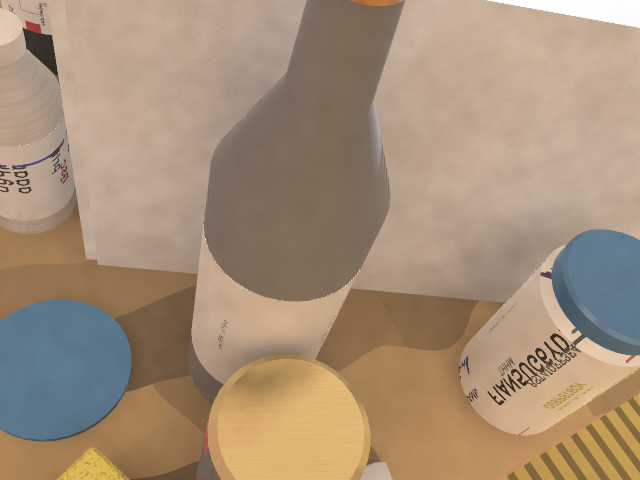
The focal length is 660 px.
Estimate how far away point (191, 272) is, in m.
0.450
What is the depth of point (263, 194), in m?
0.243
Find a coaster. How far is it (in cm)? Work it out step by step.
Pixel: (60, 369)
Endpoints: (65, 299), (65, 438)
Span in the image = 438 − 299 = 139 px
True span ≈ 8.7 cm
Depth = focal length × true span / span in the image = 660 × 8.7 / 139 = 41.3 cm
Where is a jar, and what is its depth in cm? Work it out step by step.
Pixel: (559, 336)
Endpoints: (527, 280), (602, 392)
Span in the image = √((602 − 527)² + (392 − 280)²) = 135 px
True span ≈ 7.3 cm
Depth = focal length × true span / span in the image = 660 × 7.3 / 135 = 35.7 cm
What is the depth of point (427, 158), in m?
0.355
